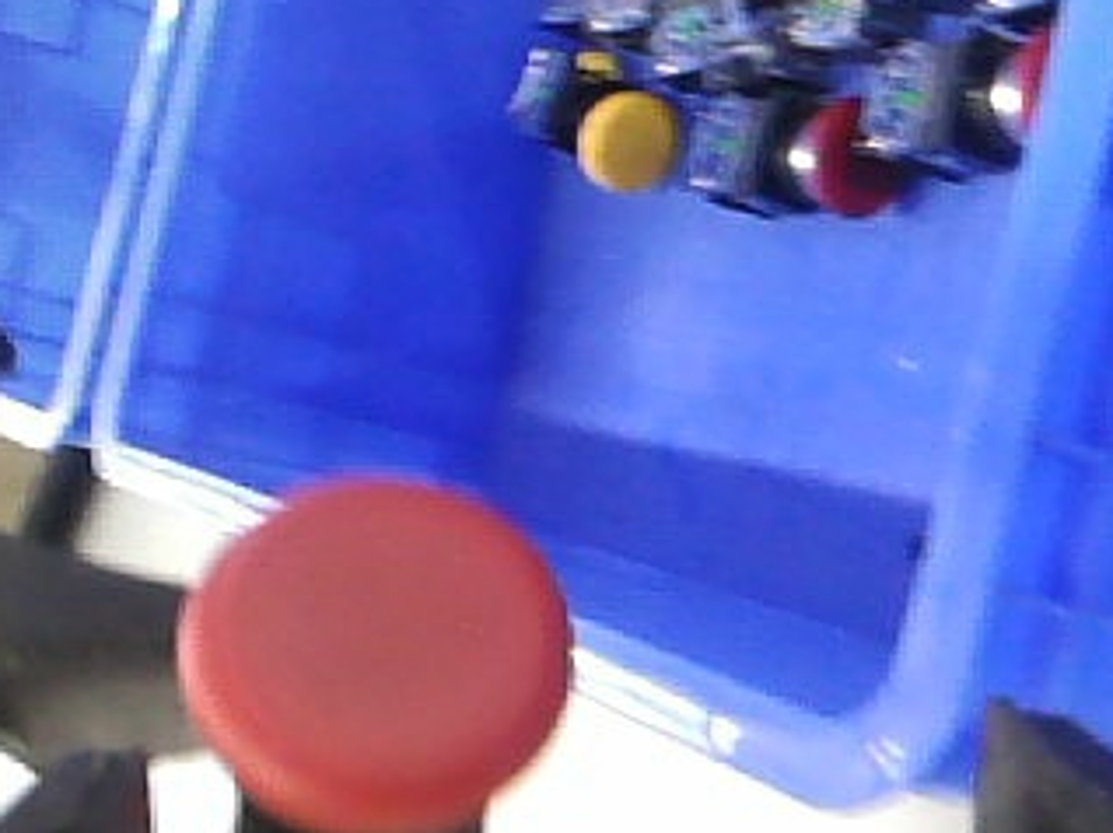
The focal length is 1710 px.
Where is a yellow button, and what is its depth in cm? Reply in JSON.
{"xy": [628, 138], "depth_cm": 63.5}
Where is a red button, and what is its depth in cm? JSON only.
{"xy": [379, 635], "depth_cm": 15.4}
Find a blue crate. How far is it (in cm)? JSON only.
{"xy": [5, 208], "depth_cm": 98.4}
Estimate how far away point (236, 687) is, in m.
0.151
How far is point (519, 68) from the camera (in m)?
0.709
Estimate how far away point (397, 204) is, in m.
0.682
